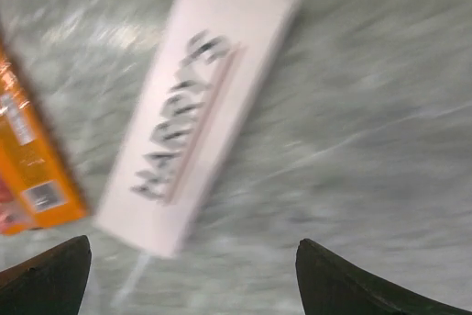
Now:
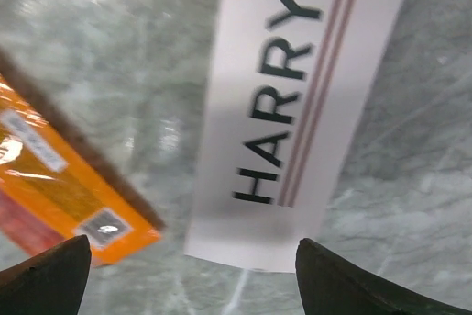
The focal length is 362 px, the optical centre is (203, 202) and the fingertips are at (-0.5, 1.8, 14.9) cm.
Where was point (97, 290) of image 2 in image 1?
[24, 251]
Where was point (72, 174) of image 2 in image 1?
[36, 150]
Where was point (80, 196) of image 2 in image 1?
[35, 168]
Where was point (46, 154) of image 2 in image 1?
[21, 131]
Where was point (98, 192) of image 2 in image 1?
[49, 168]
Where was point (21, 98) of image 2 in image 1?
[18, 89]
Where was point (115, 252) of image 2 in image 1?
[47, 218]
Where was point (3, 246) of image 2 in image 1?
out of view
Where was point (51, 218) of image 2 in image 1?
[9, 180]
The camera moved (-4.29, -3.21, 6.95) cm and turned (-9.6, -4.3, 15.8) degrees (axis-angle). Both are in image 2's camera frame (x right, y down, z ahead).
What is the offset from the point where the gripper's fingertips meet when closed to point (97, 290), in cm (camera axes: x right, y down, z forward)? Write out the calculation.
Same point in image 1: (24, 251)
Lens distortion: small
Without the rotation = (24, 251) rotated by (9.6, 4.3, -15.8) degrees = (70, 231)
Parallax in y = 231 − 290 = -59 px
Pixels from centre = 231 − 202 = 29 px
Depth = (focal length × move down − pixels from centre × move ahead) ÷ parallax = (362 × (-3.21) − 29 × 6.95) ÷ (-59) = (-1162.02 − 201.55) ÷ (-59) = -1363.57 ÷ (-59) = 23.1 cm
Right of the camera = (x − centre x) × depth ÷ focal length = (97 − 203) × 23.1 ÷ 362 = -6.8 cm
Down from the camera = (y − centre y) × depth ÷ focal length = (290 − 202) × 23.1 ÷ 362 = 5.6 cm
Offset = (right, down, depth) − fingertips = (-6.8, 5.6, 23.1) − (-0.5, 1.8, 14.9) = (-6.3, 3.8, 8.2) cm
If I closed now, would that point be between the fingertips? no
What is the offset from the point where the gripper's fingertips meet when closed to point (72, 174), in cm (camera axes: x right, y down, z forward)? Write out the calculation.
Same point in image 1: (36, 150)
Lens distortion: small
Without the rotation = (36, 150) rotated by (9.6, 4.3, -15.8) degrees = (48, 134)
Parallax in y = 134 − 174 = -40 px
Pixels from centre = 134 − 202 = -68 px
Depth = (focal length × move down − pixels from centre × move ahead) ÷ parallax = (362 × (-3.21) − (-68) × 6.95) ÷ (-40) = (-1162.02 − (-472.6)) ÷ (-40) = -689.42 ÷ (-40) = 17.2 cm
Right of the camera = (x − centre x) × depth ÷ focal length = (72 − 203) × 17.2 ÷ 362 = -6.2 cm
Down from the camera = (y − centre y) × depth ÷ focal length = (174 − 202) × 17.2 ÷ 362 = -1.3 cm
Offset = (right, down, depth) − fingertips = (-6.2, -1.3, 17.2) − (-0.5, 1.8, 14.9) = (-5.7, -3.1, 2.3) cm
If I closed now, would that point be between the fingertips? no
